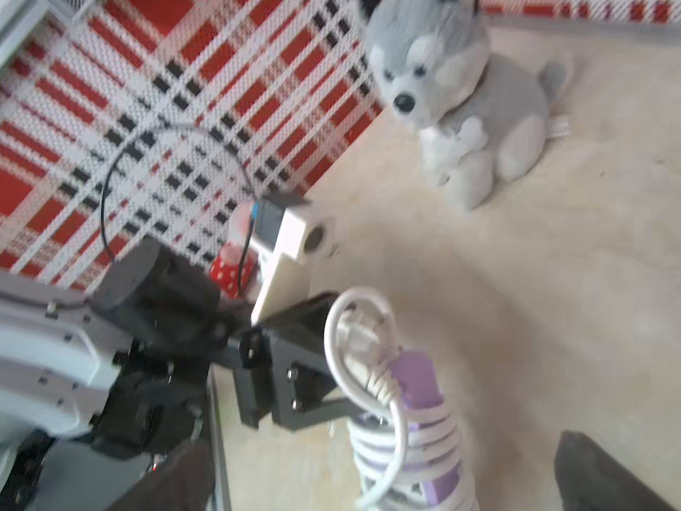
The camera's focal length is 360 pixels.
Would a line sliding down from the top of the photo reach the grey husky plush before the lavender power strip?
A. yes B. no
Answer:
A
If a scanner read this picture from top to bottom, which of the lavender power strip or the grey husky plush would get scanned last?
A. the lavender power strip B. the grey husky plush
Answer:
A
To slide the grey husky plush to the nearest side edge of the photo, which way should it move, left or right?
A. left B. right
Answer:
B
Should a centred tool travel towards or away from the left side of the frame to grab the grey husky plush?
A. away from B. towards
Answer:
A
